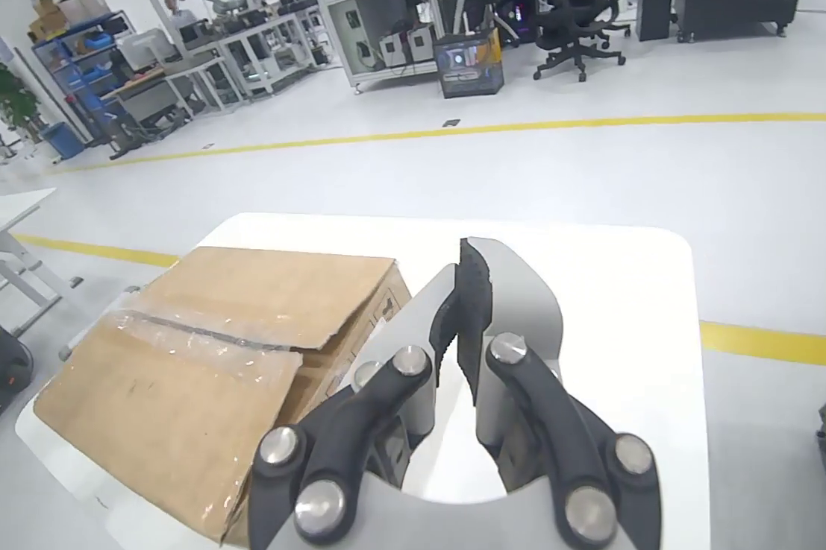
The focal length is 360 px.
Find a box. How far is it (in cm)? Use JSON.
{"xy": [233, 344], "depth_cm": 31.1}
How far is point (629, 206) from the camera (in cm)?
154.6
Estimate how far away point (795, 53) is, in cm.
234.7
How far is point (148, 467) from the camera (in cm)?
24.7
